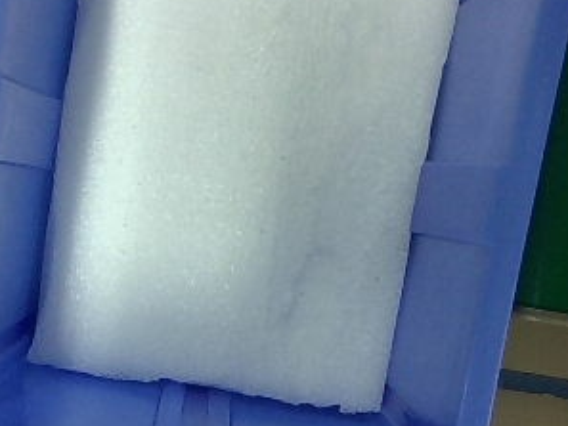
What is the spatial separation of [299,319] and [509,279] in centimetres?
12.5

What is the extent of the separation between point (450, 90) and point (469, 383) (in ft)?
0.473

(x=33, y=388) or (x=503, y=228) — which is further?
(x=33, y=388)

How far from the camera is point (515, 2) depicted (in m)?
0.338

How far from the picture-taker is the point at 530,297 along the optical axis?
380 millimetres

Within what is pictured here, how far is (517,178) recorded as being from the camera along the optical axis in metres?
0.313

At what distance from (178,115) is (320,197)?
0.075 metres

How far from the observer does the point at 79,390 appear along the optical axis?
0.383 m

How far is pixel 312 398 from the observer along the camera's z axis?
0.413 m

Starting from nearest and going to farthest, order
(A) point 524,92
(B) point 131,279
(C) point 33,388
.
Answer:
1. (A) point 524,92
2. (C) point 33,388
3. (B) point 131,279

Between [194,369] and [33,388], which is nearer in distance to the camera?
[33,388]

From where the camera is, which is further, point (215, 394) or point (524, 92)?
point (215, 394)

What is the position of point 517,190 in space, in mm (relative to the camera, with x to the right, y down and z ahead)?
(79, -8, 313)

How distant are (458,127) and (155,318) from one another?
15.8 centimetres

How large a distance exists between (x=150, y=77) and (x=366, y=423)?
7.46 inches

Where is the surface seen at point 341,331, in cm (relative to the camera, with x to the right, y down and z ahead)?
(2.6, 5.5, 41.4)

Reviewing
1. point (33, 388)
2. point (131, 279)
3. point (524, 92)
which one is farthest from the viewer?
point (131, 279)

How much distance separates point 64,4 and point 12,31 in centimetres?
7.2

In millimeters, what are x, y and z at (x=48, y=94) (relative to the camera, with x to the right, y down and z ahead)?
(-102, -51, 379)

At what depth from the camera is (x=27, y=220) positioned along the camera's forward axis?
0.377 metres

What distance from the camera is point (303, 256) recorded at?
16.21 inches

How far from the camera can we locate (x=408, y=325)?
39.8cm

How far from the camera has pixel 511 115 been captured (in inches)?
12.46
